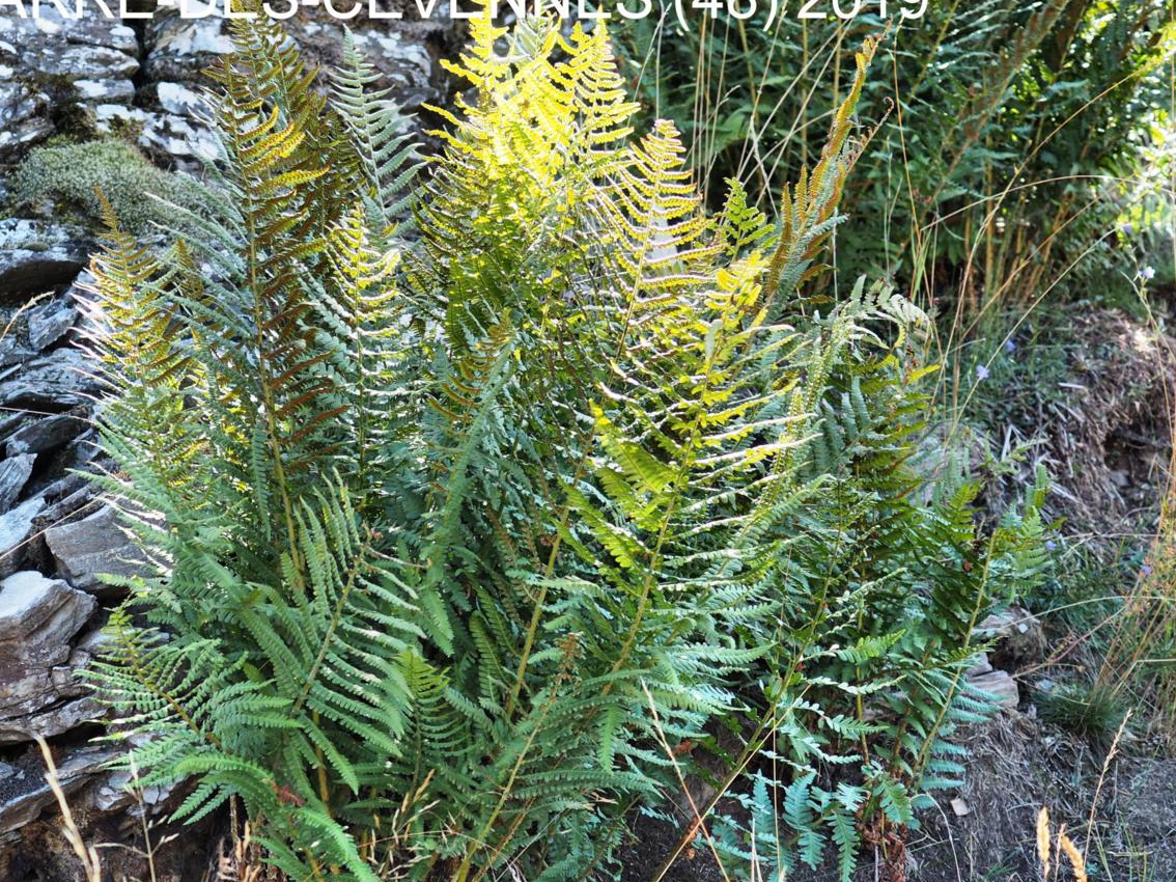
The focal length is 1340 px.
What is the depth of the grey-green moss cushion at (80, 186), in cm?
343.8
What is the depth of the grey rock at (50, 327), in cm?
313.5
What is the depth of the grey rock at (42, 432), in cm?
288.3
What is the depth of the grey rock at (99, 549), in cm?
258.2
